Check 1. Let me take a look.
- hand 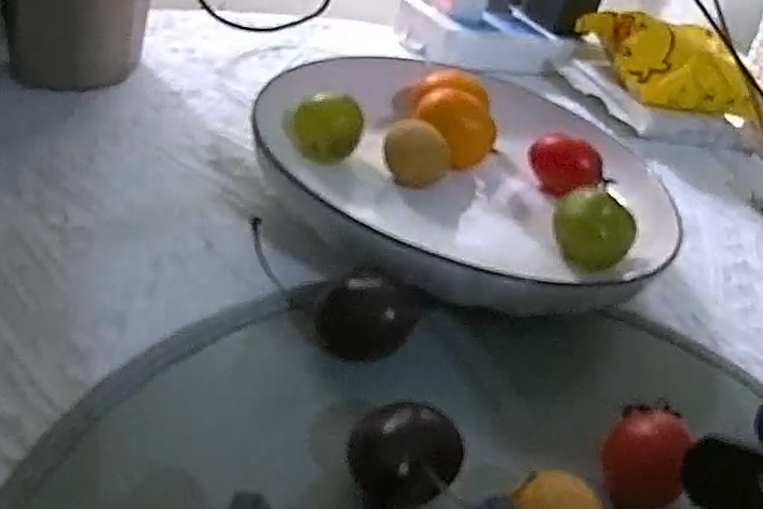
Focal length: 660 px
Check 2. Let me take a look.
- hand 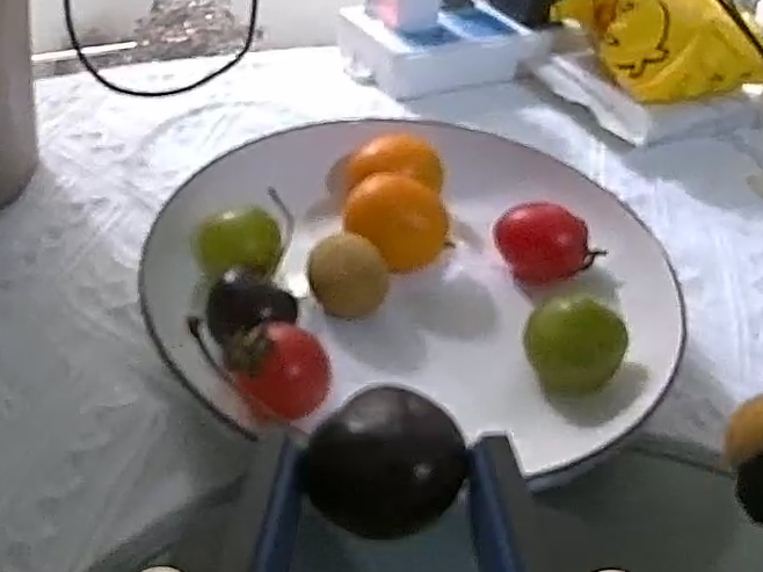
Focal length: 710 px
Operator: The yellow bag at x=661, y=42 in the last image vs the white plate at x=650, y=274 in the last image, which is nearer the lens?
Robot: I'd say the white plate.
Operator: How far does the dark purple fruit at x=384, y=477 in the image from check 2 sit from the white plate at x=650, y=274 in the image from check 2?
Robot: About 16.0 cm, straight-line.
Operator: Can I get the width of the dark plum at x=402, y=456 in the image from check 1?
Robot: My estimate is 2.8 cm.
